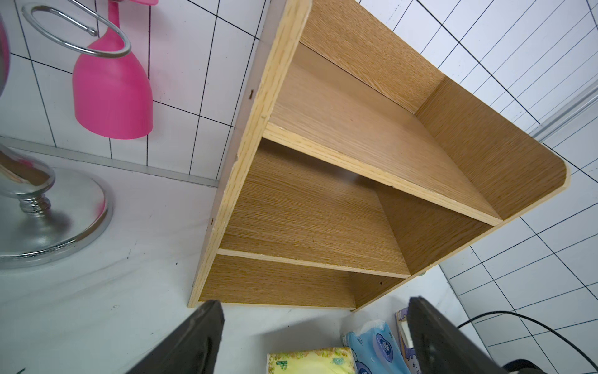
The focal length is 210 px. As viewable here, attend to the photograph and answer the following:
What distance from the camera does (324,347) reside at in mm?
379

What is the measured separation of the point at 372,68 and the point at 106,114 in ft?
1.342

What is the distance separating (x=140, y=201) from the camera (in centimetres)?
38.7

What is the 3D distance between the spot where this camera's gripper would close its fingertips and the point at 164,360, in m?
0.053

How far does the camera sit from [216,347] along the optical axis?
0.093 metres

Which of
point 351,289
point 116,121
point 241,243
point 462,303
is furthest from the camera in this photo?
point 462,303

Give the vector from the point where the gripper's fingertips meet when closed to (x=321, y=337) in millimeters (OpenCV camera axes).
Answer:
(33, 212, 293)

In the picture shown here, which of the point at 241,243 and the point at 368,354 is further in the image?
the point at 368,354

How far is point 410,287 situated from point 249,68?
660 mm

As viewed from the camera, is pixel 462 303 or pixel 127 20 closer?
pixel 127 20

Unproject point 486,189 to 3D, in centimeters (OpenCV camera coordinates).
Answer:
(24.9, 0.3, 28.5)

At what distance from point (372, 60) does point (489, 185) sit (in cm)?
25.6

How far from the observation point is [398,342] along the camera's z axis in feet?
1.517

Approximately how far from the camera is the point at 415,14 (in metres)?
0.366

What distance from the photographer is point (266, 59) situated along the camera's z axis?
0.112 metres

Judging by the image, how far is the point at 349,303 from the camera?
443 mm

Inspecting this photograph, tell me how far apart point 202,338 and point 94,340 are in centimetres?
30.5

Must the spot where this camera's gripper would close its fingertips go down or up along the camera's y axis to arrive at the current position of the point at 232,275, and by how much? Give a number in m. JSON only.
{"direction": "down", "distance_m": 0.094}

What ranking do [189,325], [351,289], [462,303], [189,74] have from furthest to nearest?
[462,303] → [351,289] → [189,74] → [189,325]

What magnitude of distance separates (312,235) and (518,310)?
0.711m

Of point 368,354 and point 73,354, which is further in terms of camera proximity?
point 368,354

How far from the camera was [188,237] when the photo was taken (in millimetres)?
388

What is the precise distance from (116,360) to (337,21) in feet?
1.714

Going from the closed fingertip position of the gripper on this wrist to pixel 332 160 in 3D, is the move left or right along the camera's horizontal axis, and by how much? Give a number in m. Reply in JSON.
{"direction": "right", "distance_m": 0.023}

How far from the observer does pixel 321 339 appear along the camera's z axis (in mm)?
385

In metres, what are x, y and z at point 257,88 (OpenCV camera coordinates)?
(-0.028, -0.055, 0.127)

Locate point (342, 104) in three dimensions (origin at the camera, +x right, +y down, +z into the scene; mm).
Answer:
(44, -86, 236)
